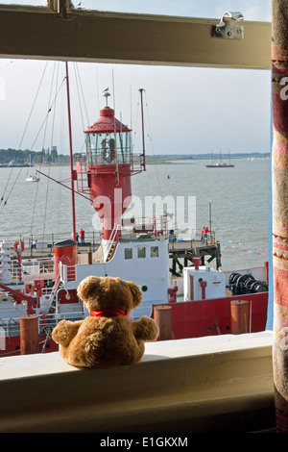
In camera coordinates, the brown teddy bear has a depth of 1.94 metres.
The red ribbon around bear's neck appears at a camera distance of 1.96 metres.
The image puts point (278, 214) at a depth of 1.80 metres.
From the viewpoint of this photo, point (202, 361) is 2.01 metres away.
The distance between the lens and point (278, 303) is 1.82 metres.
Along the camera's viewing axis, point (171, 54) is 1.92 metres out.
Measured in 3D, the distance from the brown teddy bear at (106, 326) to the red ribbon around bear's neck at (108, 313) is 0.03 metres.
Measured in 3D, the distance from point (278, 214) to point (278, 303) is 0.19 metres.
